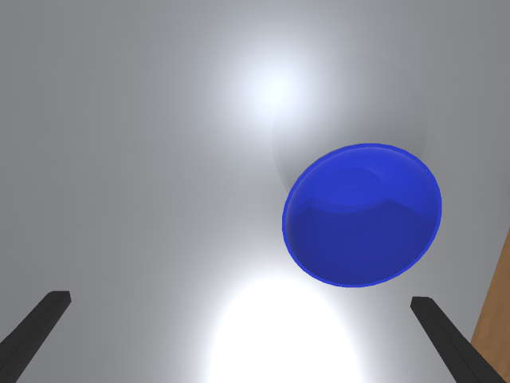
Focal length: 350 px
Q: For this image, determine the depth of the bowl @ (362, 215). Tell me briefly.
A: Roughly 31.8 centimeters from the viewpoint.
Q: How far ahead of the fingertips is the surface at (76, 79), measured along the gripper's pointing direction? Tell me briefly.
A: Still 20.7 centimeters.
Q: Compared with the jaws, is the bowl @ (362, 215) on the left or the right? Tell me briefly.
A: My answer: right.
Q: Give the lateral move that would center the gripper on the surface at (416, 123). Tell me briefly.
A: Approximately 14.0 centimeters to the right.
Q: Is the surface at (308, 270) on the gripper's line, within 5 centimeters? Yes or no?
A: no
Q: left or right of the gripper, the surface at (76, 79)? Tell me briefly.
A: Going by the photo, left.
Q: The surface at (416, 123): how far in front of the fingers, along the direction the hand points? Answer in a sentence.
A: It's 20.6 centimeters.
